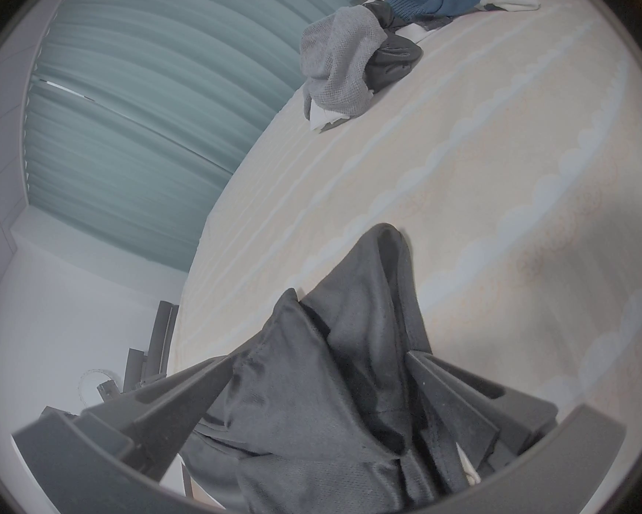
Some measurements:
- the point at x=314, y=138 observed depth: 0.297 m
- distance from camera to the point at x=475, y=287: 0.078 m
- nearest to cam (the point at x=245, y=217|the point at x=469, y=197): The point at x=469, y=197
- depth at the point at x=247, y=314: 0.234 m
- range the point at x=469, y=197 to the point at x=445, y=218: 0.020 m
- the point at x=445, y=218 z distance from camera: 0.102 m
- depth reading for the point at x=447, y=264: 0.093 m
